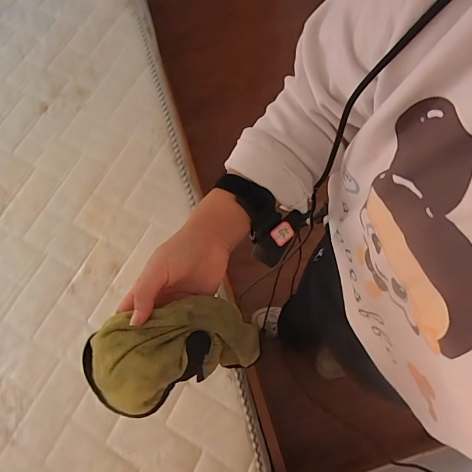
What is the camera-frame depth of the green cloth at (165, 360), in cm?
38.6
